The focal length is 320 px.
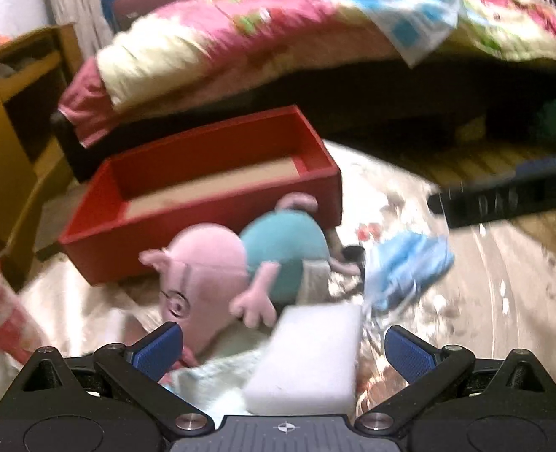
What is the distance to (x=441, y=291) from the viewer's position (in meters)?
0.263

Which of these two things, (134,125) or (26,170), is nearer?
(134,125)

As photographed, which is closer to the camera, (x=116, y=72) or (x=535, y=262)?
(x=535, y=262)

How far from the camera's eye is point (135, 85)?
463mm

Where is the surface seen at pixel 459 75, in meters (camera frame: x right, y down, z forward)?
(0.473, -0.411, 0.667)

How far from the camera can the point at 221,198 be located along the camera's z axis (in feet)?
0.874

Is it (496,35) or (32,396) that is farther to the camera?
(496,35)

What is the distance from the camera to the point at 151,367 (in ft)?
0.338

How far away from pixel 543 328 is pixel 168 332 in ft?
1.065

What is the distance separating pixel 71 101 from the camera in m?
0.466

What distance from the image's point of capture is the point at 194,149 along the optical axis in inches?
16.46

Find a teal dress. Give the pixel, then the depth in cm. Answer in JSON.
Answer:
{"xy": [288, 243], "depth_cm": 23.5}

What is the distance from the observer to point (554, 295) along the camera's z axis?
236 mm

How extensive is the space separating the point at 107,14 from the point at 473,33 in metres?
2.644

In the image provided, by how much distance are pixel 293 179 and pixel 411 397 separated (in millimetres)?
220

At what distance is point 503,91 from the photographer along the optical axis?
29.10 inches

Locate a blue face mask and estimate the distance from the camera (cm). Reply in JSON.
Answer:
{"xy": [409, 266], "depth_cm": 26.1}

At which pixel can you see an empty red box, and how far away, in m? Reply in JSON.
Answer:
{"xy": [202, 182], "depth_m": 0.427}

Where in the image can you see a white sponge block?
(308, 359)

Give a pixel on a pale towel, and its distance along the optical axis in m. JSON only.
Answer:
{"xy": [219, 376], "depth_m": 0.168}

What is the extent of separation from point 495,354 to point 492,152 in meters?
0.950

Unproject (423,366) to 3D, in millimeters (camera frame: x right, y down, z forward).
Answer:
(52, 49, 95)
